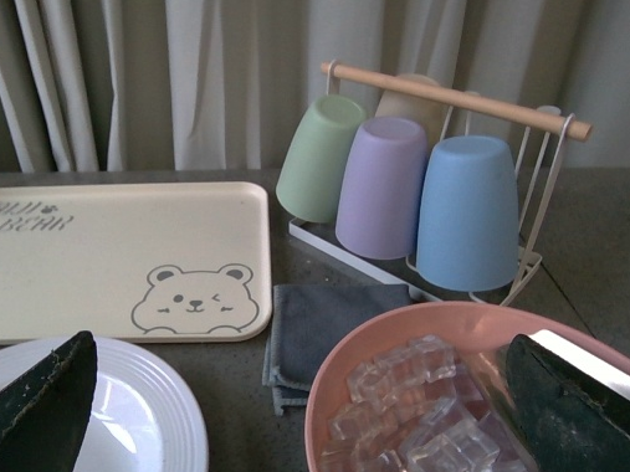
Relative to the cup rack near [543, 119], is the camera's pointing error a leftward one?
Answer:
yes
Would shoving the plate near [141, 470] leftward bring it closer to the middle of the picture?
Answer:
no
